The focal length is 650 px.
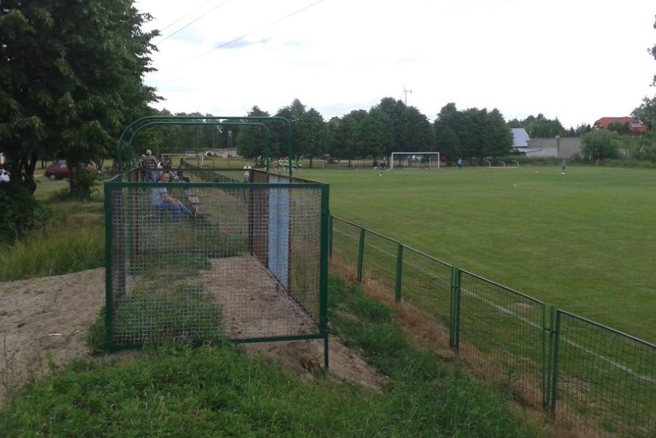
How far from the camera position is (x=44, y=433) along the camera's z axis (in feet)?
12.8

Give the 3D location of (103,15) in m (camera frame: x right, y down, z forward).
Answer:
(-4.98, -4.50, 14.58)

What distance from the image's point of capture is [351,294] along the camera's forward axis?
30.2 feet

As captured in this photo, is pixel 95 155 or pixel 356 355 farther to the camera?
pixel 95 155

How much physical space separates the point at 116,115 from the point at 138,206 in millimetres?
10462

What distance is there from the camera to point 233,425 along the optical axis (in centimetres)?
410

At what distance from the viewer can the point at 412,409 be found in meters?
4.87

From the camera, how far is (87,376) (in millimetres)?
4524

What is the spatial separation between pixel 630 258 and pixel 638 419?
9115 mm

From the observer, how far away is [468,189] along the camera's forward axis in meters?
36.9

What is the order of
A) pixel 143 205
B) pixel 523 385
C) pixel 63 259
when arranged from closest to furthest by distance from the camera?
pixel 143 205 → pixel 523 385 → pixel 63 259

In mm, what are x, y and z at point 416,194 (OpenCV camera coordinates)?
(4481, -1234, 33019)

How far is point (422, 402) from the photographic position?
509cm

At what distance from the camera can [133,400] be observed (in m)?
4.21

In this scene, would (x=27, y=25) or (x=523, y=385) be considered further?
(x=27, y=25)

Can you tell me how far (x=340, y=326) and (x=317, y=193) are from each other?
7.52 feet

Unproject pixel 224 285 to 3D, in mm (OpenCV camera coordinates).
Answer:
(-935, 594, 5894)

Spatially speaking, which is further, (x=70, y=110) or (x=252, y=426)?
(x=70, y=110)

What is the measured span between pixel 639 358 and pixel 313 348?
3408mm

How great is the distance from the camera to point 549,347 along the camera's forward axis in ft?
19.1

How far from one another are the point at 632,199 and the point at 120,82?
2309cm

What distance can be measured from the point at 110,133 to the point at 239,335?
38.5ft

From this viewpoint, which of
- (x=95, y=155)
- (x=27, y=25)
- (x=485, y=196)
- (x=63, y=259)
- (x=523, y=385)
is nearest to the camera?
(x=523, y=385)
